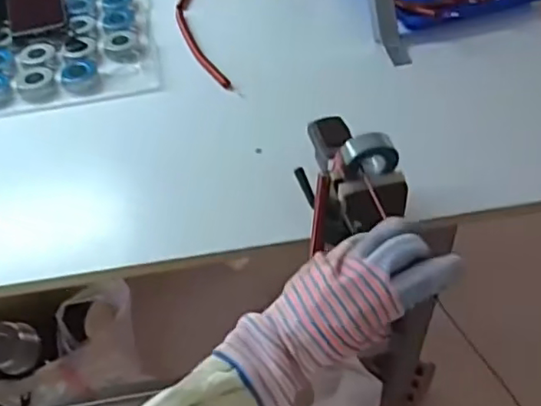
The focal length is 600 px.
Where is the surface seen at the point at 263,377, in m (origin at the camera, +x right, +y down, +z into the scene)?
(-0.005, 0.112, 0.391)

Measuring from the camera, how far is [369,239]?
40.1cm

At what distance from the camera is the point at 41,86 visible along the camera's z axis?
72.2 centimetres

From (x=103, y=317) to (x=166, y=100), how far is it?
459mm

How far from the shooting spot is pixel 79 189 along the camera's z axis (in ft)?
2.425

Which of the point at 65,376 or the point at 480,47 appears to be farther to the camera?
the point at 65,376

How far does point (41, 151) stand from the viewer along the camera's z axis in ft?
2.349

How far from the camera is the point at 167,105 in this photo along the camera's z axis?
2.442 feet

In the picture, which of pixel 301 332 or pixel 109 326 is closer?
pixel 301 332

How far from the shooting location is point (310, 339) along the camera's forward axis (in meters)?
0.385

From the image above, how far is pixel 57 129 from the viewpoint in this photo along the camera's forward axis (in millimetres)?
719

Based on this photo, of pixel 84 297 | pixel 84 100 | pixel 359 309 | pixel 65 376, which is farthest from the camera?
pixel 84 297

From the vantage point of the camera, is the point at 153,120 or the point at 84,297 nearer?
the point at 153,120

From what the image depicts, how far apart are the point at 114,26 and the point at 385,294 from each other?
1.931 ft

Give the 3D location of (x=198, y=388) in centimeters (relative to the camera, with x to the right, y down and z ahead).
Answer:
(-4.5, 11.5, 37.5)

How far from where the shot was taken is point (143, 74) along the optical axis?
2.441ft

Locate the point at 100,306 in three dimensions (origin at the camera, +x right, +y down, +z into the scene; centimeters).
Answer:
(-29.5, 18.0, 104.0)

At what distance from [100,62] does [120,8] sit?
5.06 inches

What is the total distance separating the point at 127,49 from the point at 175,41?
0.063m

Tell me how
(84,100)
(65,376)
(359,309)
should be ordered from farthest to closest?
(65,376) → (84,100) → (359,309)

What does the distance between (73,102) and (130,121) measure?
7.2 centimetres

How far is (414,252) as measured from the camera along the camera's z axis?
0.393 meters

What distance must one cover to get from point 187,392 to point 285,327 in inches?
2.92
